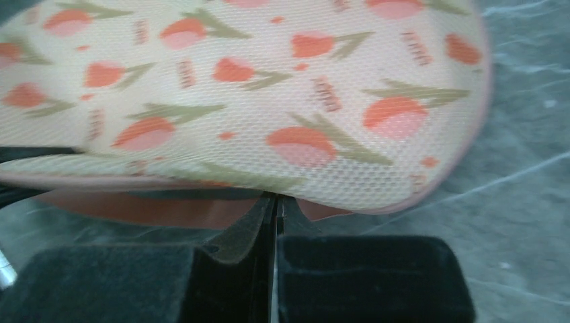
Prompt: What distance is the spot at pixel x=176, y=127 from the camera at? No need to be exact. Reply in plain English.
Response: I'd say 15 cm.

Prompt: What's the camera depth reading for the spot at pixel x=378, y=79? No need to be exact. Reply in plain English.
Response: About 14 cm from the camera.

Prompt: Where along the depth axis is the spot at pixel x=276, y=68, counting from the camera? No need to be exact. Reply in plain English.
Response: Depth: 16 cm.

